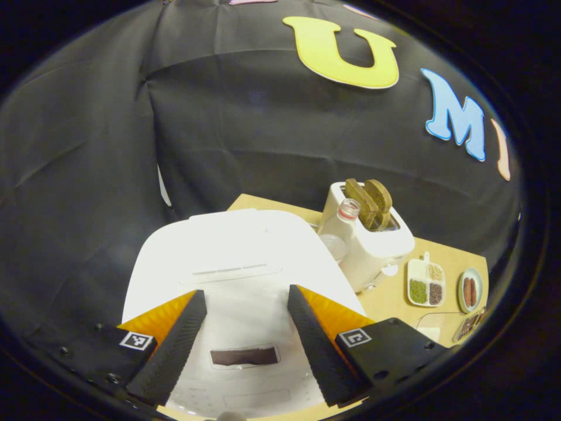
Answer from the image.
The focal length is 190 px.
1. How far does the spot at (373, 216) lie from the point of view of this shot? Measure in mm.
about 339 mm
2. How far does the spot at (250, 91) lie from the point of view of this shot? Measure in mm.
about 426 mm
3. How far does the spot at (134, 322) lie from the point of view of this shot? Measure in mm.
about 67 mm
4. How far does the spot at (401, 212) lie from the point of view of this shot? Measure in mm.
about 579 mm
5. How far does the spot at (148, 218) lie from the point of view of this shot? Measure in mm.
about 611 mm
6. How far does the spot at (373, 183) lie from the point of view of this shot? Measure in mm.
about 368 mm
